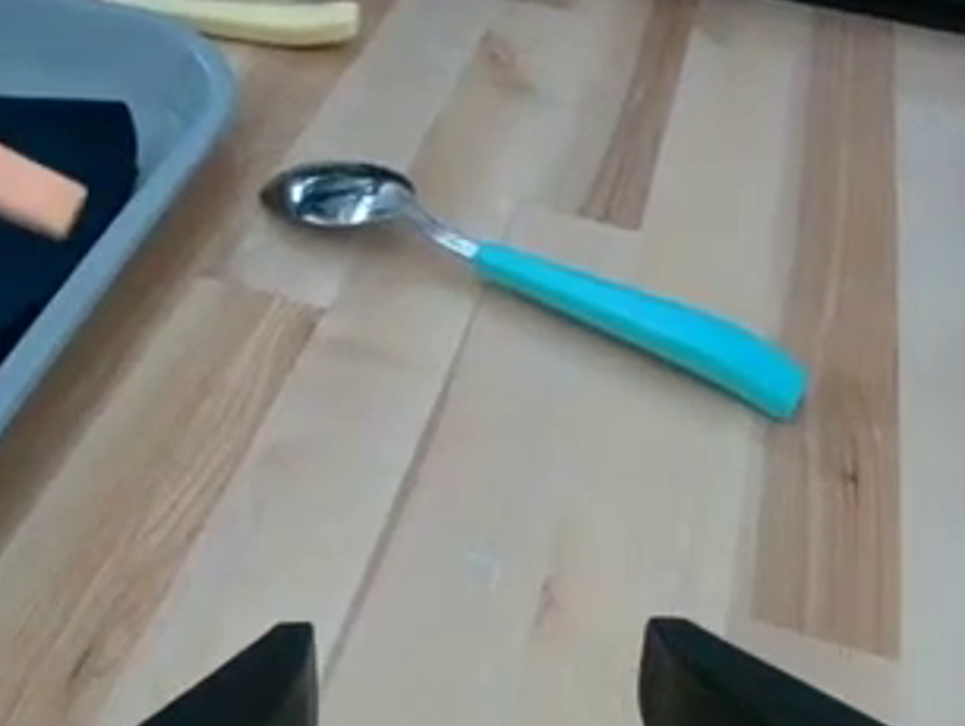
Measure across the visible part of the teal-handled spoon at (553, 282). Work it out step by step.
Physical size ~ 19.0 cm
Opposite edges: (284, 172), (807, 386)
Apparent size = sqrt((807 - 284)**2 + (386 - 172)**2) = 565 px
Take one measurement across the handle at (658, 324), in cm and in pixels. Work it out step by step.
Physical size ~ 10.8 cm
Opposite edges: (491, 244), (803, 395)
Apparent size = sqrt((803 - 491)**2 + (395 - 244)**2) = 347 px
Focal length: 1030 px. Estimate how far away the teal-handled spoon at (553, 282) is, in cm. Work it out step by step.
Depth = focal length * physical size / apparent size = 1030 * 19.0 / 565 = 34.6 cm
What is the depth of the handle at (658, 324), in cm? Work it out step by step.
Depth = focal length * physical size / apparent size = 1030 * 10.8 / 347 = 32.1 cm
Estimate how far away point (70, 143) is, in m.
0.35
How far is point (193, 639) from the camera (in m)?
0.24
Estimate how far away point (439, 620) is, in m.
0.25
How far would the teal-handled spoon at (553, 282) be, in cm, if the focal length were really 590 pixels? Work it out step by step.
Depth = focal length * physical size / apparent size = 590 * 19.0 / 565 = 19.8 cm
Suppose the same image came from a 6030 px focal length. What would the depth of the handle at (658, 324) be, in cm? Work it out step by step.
Depth = focal length * physical size / apparent size = 6030 * 10.8 / 347 = 187.7 cm
